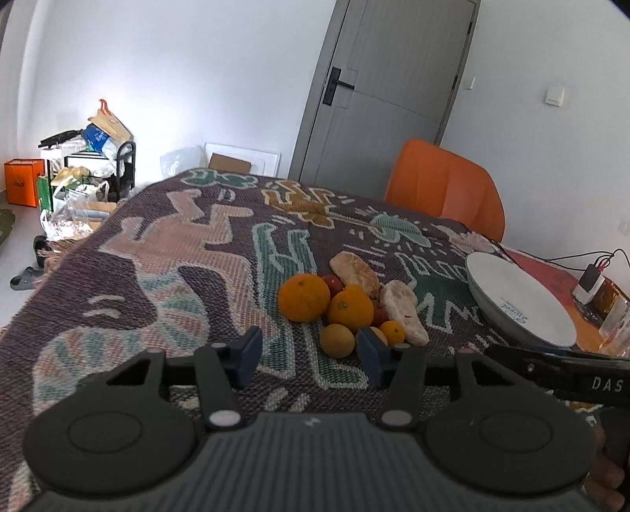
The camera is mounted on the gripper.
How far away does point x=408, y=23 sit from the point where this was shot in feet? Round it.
~4ft

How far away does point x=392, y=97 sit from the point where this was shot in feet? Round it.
~5ft

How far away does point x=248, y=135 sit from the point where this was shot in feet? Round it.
~5ft

